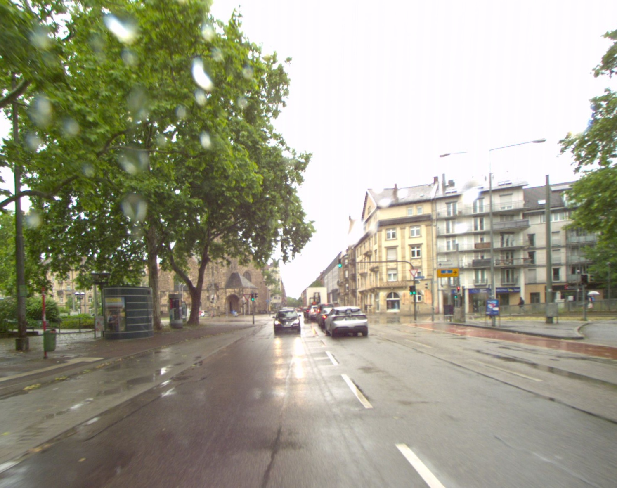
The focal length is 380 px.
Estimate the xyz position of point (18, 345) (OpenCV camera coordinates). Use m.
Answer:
(-14.15, 4.84, 16.51)

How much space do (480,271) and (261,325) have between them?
41.5 metres

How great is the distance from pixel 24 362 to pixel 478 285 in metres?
61.5

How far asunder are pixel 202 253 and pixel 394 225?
3726 centimetres

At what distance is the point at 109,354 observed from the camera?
13.8 m

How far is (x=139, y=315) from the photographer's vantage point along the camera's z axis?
59.5 feet

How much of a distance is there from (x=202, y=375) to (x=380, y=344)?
8.15m

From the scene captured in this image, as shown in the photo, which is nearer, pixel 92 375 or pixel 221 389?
pixel 221 389

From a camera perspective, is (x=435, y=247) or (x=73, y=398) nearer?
(x=73, y=398)

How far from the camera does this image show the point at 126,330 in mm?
17460

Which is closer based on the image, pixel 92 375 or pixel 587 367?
pixel 587 367

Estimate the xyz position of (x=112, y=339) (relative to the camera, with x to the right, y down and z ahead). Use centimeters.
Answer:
(-968, 461, 1714)

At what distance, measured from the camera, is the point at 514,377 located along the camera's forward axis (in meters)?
8.29

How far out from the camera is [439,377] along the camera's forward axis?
827cm

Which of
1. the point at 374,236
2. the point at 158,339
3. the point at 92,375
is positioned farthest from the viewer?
the point at 374,236

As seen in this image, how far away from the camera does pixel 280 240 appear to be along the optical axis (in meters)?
36.5

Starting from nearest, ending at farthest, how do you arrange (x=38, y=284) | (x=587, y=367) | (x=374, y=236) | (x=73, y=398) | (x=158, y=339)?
1. (x=73, y=398)
2. (x=587, y=367)
3. (x=158, y=339)
4. (x=38, y=284)
5. (x=374, y=236)

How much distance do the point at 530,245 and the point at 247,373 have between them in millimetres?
59790

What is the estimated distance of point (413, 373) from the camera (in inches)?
353

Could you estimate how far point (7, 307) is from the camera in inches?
805

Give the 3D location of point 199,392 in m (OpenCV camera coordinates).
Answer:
(-2.38, 3.21, 7.57)

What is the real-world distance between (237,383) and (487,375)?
5.75 metres

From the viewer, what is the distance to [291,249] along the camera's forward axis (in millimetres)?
36795
